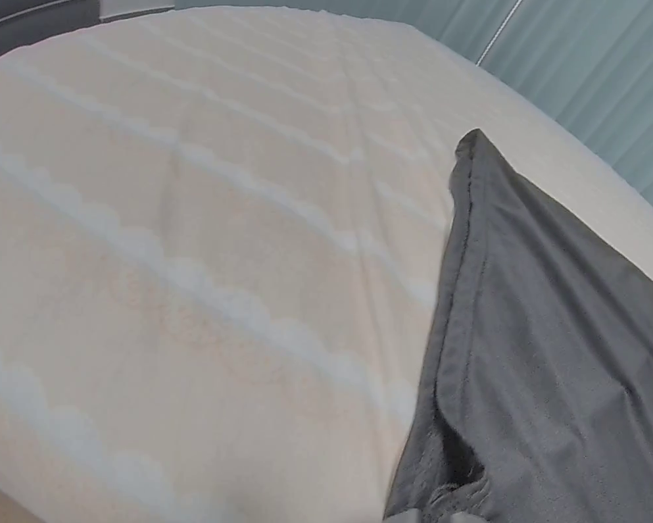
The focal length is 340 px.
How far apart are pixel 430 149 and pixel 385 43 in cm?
49.4

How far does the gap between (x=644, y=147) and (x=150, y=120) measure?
1.84 meters

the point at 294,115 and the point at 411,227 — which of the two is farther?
the point at 294,115

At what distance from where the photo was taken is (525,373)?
0.535ft

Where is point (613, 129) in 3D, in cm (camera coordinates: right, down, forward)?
(122.3, -69.0, 118.9)

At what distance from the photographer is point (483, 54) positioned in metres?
1.33

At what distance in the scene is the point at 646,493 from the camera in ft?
0.39

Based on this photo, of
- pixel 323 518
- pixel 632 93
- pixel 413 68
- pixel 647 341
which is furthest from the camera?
pixel 632 93

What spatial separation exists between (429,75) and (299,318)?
2.030ft

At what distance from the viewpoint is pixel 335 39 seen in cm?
55.0

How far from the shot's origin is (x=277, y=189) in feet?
0.71

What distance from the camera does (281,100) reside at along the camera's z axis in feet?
1.02

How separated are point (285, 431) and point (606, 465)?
0.19m

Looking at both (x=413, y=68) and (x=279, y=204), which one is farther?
(x=413, y=68)

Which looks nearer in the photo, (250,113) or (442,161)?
(250,113)

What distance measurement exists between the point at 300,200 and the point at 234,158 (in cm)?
5.4

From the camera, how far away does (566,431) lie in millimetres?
141

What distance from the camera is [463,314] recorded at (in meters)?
0.18

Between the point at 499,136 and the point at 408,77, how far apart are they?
17.1cm

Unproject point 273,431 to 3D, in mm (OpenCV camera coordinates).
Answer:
(-22, 61, 119)

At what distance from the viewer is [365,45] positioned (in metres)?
0.60

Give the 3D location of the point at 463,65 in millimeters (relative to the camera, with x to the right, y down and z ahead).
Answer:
(354, -588, 903)

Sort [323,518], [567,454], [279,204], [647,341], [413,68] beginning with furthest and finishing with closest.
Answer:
[413,68] → [647,341] → [279,204] → [567,454] → [323,518]
